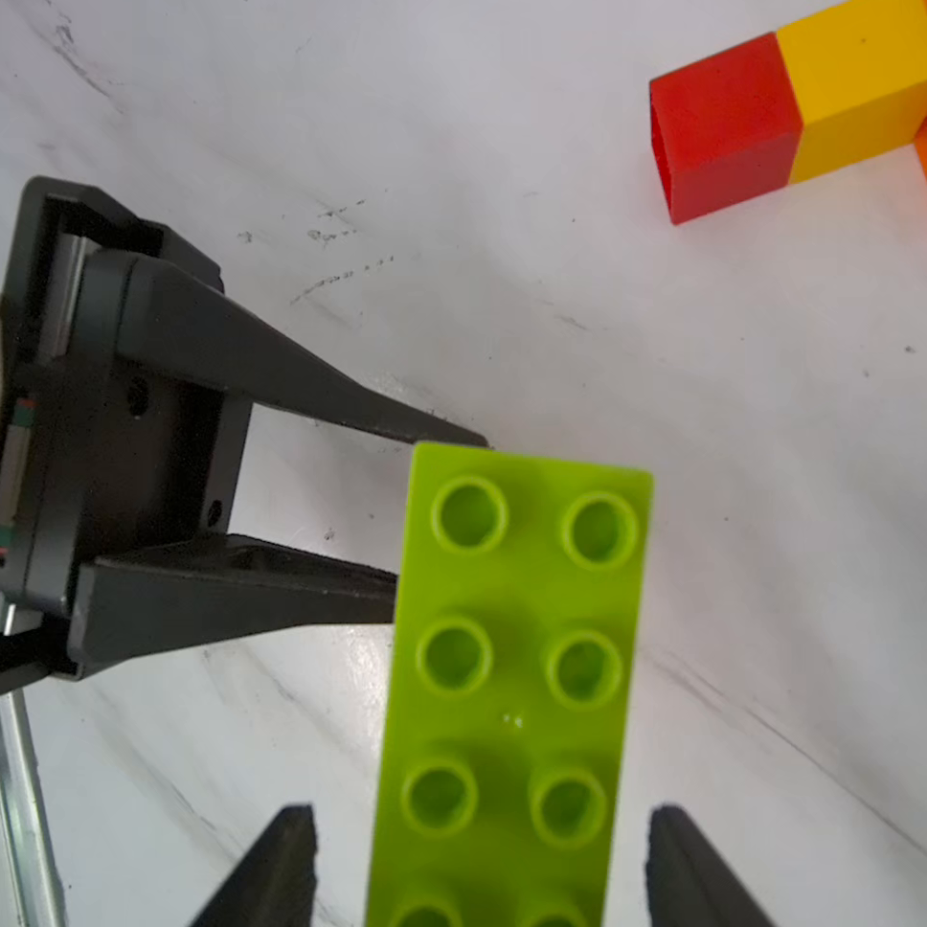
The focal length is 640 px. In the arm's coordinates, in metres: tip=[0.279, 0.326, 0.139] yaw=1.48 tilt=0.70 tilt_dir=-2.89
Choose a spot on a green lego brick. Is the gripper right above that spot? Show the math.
Green lego brick: at (522, 531)
Spot straight below the gripper: (482, 856)
Error right in the picture ~ 0.011 m
Error up in the picture ~ 0.042 m
Picture right, in the arm's axes = (cos(yaw), sin(yaw)) = (cos(1.48), sin(1.48)) = (0.091, 0.996)
Picture up, in the arm's axes = (-sin(yaw), cos(yaw)) = (-0.996, 0.091)
Move = error right * picture right + error up * picture up = 0.011 * (0.091, 0.996) + 0.042 * (-0.996, 0.091) = (-0.041, 0.015) m
Target = tip + move = (0.279, 0.326) + (-0.041, 0.015) = (0.238, 0.341) m
Length of the move = sqrt((-0.041)**2 + 0.015**2) = 0.044 m
Lined up (within 0.02 m)? 0.044 >= 0.02, so no
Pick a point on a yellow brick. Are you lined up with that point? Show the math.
Yellow brick: at (867, 64)
Spot straight below the gripper: (482, 856)
Error right in the picture ~ 0.090 m
Error up in the picture ~ 0.181 m
Picture right, in the arm's axes = (cos(yaw), sin(yaw)) = (cos(1.48), sin(1.48)) = (0.091, 0.996)
Picture up, in the arm's axes = (-sin(yaw), cos(yaw)) = (-0.996, 0.091)
Move = error right * picture right + error up * picture up = 0.090 * (0.091, 0.996) + 0.181 * (-0.996, 0.091) = (-0.172, 0.106) m
Target = tip + move = (0.279, 0.326) + (-0.172, 0.106) = (0.107, 0.432) m
Length of the move = sqrt((-0.172)**2 + 0.106**2) = 0.202 m
Lined up (within 0.02 m)? 0.202 >= 0.02, so no
